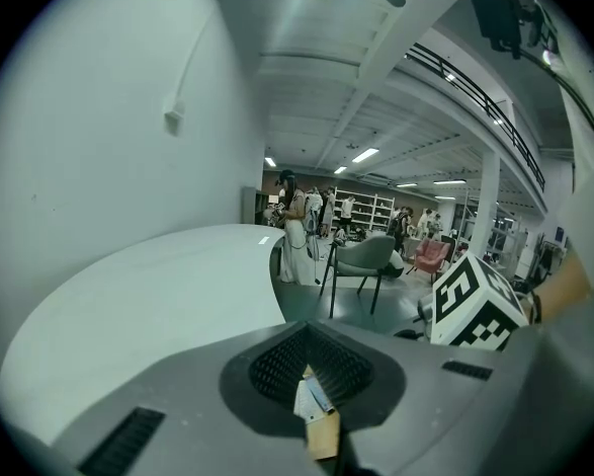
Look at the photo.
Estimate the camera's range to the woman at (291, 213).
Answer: 1.863 m.
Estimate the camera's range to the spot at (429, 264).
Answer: 2.413 m.
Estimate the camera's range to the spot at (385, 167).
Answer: 4.018 m.
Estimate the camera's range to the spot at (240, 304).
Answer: 0.258 m.
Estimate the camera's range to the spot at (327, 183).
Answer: 4.599 m.
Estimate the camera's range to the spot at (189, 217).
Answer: 0.781 m.
